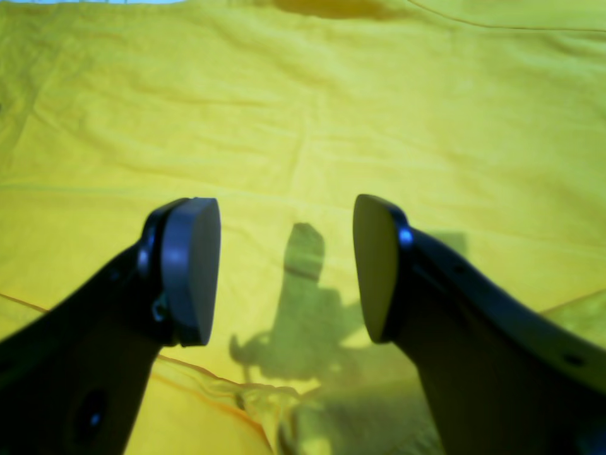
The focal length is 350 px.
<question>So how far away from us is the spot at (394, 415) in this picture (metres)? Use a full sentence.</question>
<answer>The spot at (394, 415) has a depth from the camera of 0.190 m.</answer>
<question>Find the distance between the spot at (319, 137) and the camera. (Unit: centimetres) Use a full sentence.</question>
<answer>Relative to the camera, the spot at (319, 137) sits at a depth of 26.1 cm.</answer>
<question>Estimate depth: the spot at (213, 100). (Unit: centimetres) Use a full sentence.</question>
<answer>The camera is separated from the spot at (213, 100) by 28.9 cm.</answer>
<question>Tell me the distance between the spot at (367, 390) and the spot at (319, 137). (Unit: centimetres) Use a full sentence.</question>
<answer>distance from the spot at (367, 390) to the spot at (319, 137) is roughly 17.3 cm</answer>
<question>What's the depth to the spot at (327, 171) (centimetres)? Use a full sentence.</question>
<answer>In this image, the depth of the spot at (327, 171) is roughly 25.2 cm.</answer>
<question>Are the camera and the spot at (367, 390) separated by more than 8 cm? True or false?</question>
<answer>true</answer>
